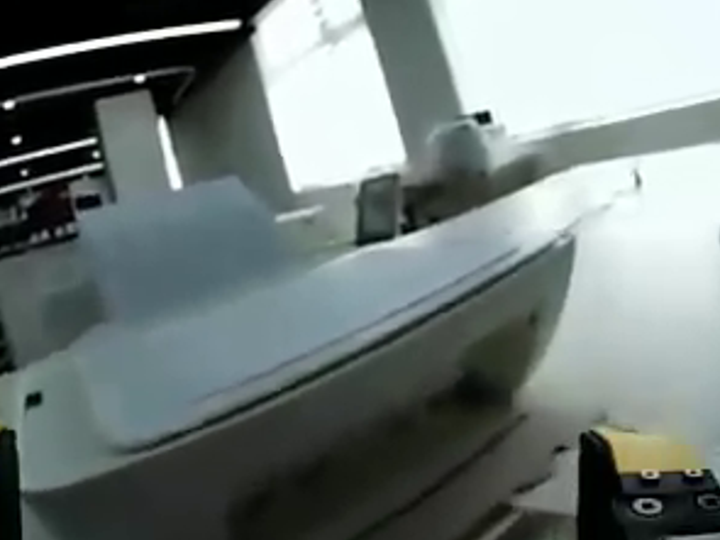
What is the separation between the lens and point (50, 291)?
3.650 feet

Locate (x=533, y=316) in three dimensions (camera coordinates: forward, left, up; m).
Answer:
(0.388, -0.135, -0.038)

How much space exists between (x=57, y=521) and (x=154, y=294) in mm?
339

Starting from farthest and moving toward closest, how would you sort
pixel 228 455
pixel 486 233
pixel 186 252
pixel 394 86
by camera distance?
pixel 394 86 → pixel 486 233 → pixel 186 252 → pixel 228 455

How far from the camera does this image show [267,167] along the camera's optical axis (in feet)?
17.167

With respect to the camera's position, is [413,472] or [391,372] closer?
[391,372]

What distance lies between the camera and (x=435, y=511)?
31.6 centimetres

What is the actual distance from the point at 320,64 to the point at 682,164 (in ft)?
11.060

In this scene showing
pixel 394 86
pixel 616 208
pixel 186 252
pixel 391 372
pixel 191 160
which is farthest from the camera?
pixel 191 160

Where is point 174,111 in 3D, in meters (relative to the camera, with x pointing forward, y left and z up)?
(5.609, 2.164, 1.846)

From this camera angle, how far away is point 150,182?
5119 mm

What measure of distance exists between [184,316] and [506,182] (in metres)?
2.434

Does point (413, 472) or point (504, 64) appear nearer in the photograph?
point (413, 472)

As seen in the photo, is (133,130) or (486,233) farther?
(133,130)

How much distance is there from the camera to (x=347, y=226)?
154.82 inches

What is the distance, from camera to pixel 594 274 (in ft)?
2.386

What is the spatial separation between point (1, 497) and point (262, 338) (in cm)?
25.4

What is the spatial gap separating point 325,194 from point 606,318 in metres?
4.253

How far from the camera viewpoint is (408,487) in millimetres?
348

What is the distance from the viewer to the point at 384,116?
371.5 cm

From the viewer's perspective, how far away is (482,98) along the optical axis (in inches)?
115.81

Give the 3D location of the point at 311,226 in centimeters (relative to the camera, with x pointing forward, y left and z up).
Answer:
(384.8, 36.2, 32.7)

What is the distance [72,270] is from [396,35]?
9.098ft
